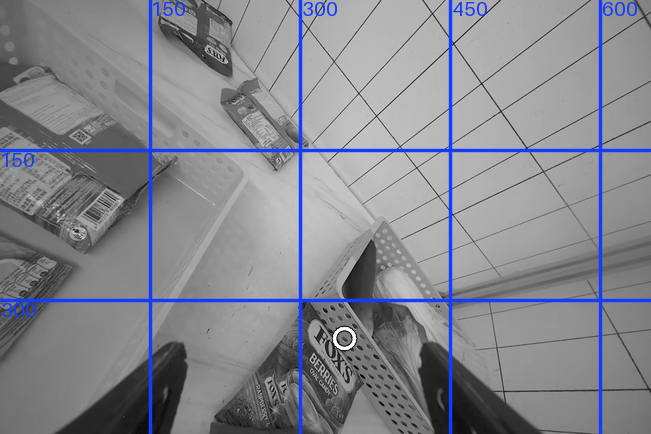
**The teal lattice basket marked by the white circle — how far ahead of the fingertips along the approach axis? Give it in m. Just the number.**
0.165

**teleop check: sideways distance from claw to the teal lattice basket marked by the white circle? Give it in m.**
right by 0.056

